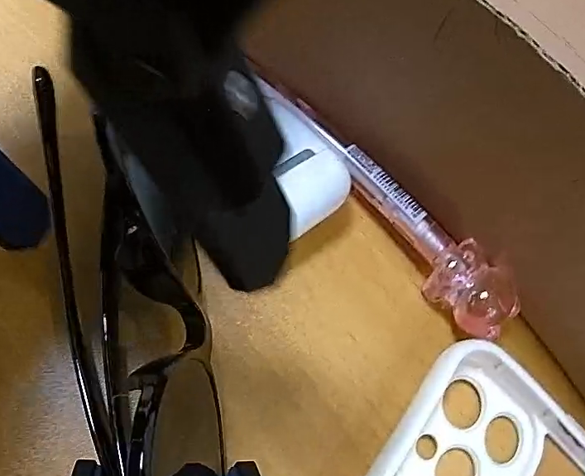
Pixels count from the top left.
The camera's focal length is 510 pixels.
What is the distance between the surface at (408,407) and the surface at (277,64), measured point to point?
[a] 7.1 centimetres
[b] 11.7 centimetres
b
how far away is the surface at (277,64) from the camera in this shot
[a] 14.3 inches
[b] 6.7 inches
b
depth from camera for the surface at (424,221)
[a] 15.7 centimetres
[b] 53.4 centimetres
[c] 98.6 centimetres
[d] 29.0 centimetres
a
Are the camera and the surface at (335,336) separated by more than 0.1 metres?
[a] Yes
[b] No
a
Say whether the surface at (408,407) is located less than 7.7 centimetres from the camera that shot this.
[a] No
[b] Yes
a
